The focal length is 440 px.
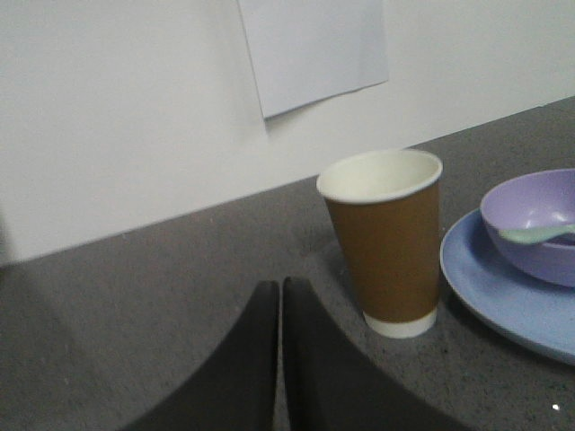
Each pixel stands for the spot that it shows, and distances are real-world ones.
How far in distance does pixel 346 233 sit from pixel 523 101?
54.1 cm

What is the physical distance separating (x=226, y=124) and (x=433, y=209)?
1.258ft

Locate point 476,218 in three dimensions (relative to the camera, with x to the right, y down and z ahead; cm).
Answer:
(17.6, 1.9, 40.1)

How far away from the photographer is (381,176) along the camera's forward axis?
0.35m

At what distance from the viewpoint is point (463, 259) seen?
361 millimetres

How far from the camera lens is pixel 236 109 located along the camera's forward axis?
0.62m

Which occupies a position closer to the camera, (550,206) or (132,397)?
(132,397)

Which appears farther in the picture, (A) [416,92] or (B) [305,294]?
(A) [416,92]

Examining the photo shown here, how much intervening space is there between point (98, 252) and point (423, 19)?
1.788 ft

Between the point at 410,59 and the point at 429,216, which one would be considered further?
the point at 410,59

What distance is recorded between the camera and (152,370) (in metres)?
0.35

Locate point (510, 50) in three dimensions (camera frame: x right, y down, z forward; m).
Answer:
(0.343, -0.220, 0.668)

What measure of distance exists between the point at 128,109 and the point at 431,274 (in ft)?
1.46

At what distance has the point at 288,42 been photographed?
1.917 ft

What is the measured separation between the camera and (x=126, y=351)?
15.08 inches

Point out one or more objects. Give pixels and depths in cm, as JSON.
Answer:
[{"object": "cup", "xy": [388, 242], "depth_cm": 29.8}]

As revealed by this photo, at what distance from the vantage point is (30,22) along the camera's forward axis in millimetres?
535

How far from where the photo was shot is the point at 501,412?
0.25m
